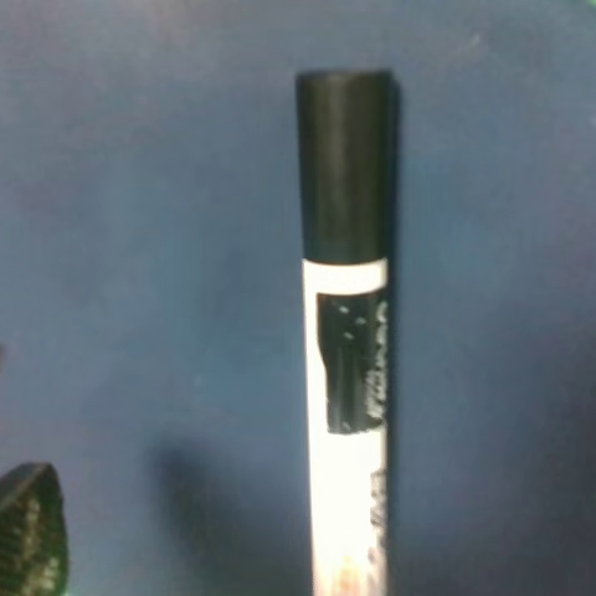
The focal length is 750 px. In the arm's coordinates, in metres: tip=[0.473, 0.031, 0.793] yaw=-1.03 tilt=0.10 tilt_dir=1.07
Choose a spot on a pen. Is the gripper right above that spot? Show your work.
Pen: at (345, 323)
Spot straight below the gripper: (347, 433)
Offset right in the image ~ -0.001 m
Offset up in the image ~ 0.022 m
Image right, in the arm's axes = (cos(yaw), sin(yaw)) = (cos(-1.03), sin(-1.03)) = (0.515, -0.857)
Image up, in the arm's axes = (-sin(yaw), cos(yaw)) = (0.857, 0.515)
Move = offset right * image right + offset up * image up = -0.001 * (0.515, -0.857) + 0.022 * (0.857, 0.515) = (0.018, 0.012) m
Goal = tip + move = (0.473, 0.031) + (0.018, 0.012) = (0.491, 0.043) m
Distance to move = sqrt(0.018**2 + 0.012**2) = 0.022 m
Lined up (within 0.02 m)? 0.022 >= 0.02, so no
